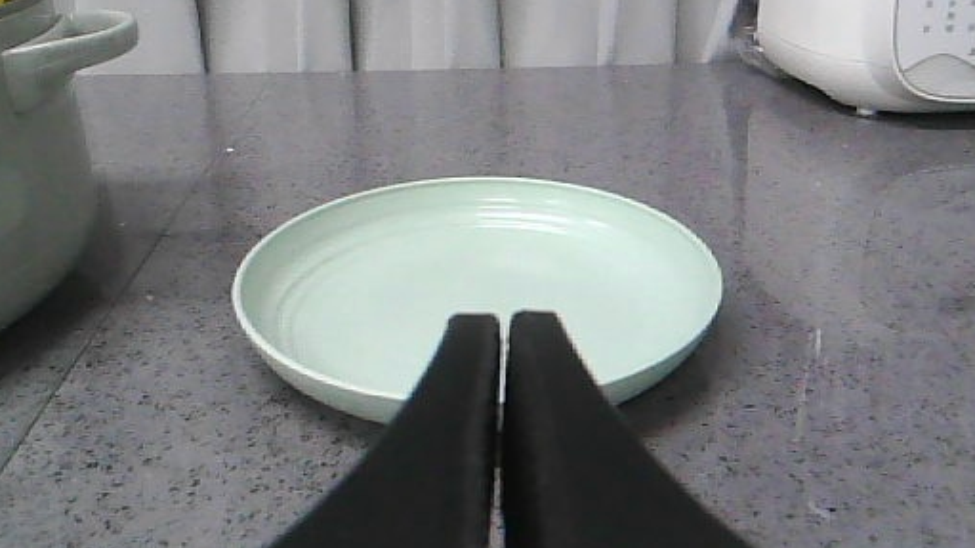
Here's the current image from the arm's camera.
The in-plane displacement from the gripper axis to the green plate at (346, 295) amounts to 0.066 metres left and 0.137 metres down.
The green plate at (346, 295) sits 0.302 metres from the gripper's fingertips.
